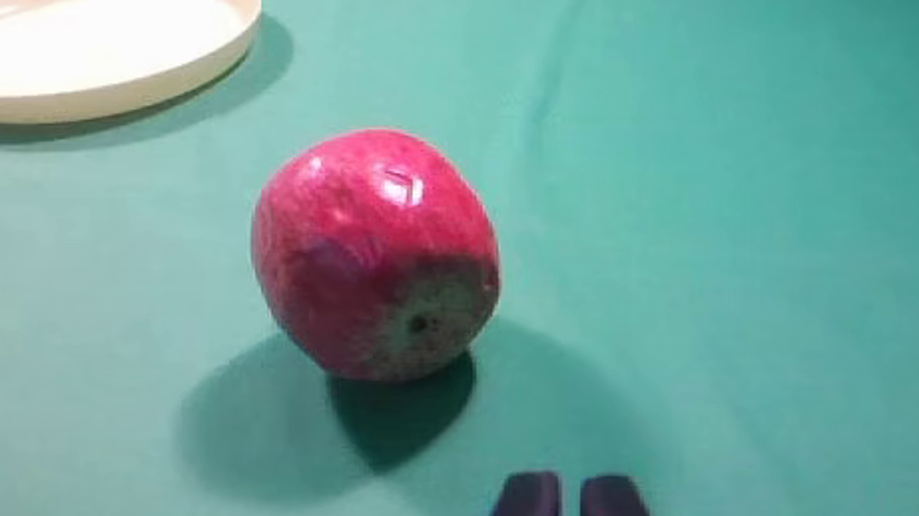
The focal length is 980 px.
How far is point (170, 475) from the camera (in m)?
0.30
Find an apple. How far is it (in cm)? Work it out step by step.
Pixel: (375, 256)
Edge pixels: (319, 143), (433, 371)
Size in pixels = √((433 − 319)² + (371 − 143)²) = 255 px
Physical size ≈ 8.0 cm
Depth = focal length × physical size / size in pixels = 980 × 8.0 / 255 = 30.7 cm
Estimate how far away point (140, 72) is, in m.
0.52
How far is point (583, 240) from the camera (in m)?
0.40
